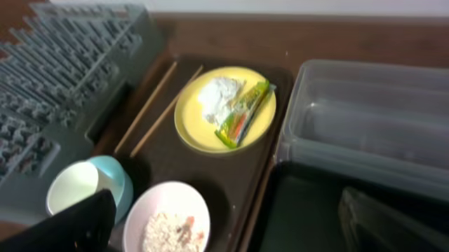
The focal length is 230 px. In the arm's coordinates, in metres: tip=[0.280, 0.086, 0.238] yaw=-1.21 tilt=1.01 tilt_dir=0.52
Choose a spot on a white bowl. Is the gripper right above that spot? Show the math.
White bowl: at (172, 198)
Where the gripper would land: (269, 248)
Gap right in the picture: about -0.133 m
Gap up in the picture: about 0.065 m
Picture right, in the arm's axes = (cos(yaw), sin(yaw)) = (cos(-1.21), sin(-1.21)) = (0.353, -0.936)
Picture up, in the arm's axes = (-sin(yaw), cos(yaw)) = (0.936, 0.353)
Move = gap right * picture right + gap up * picture up = -0.133 * (0.353, -0.936) + 0.065 * (0.936, 0.353) = (0.014, 0.147) m
Goal = tip + move = (0.280, 0.086) + (0.014, 0.147) = (0.294, 0.233) m
Distance to move = sqrt(0.014^2 + 0.147^2) = 0.148 m
Lined up (within 0.02 m)? 0.148 >= 0.02, so no
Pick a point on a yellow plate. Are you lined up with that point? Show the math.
Yellow plate: at (195, 129)
Where the gripper would land: (269, 248)
Gap right in the picture: about -0.113 m
Gap up in the picture: about 0.193 m
Picture right, in the arm's axes = (cos(yaw), sin(yaw)) = (cos(-1.21), sin(-1.21)) = (0.353, -0.936)
Picture up, in the arm's axes = (-sin(yaw), cos(yaw)) = (0.936, 0.353)
Move = gap right * picture right + gap up * picture up = -0.113 * (0.353, -0.936) + 0.193 * (0.936, 0.353) = (0.141, 0.174) m
Goal = tip + move = (0.280, 0.086) + (0.141, 0.174) = (0.421, 0.260) m
Distance to move = sqrt(0.141^2 + 0.174^2) = 0.224 m
Lined up (within 0.02 m)? 0.224 >= 0.02, so no
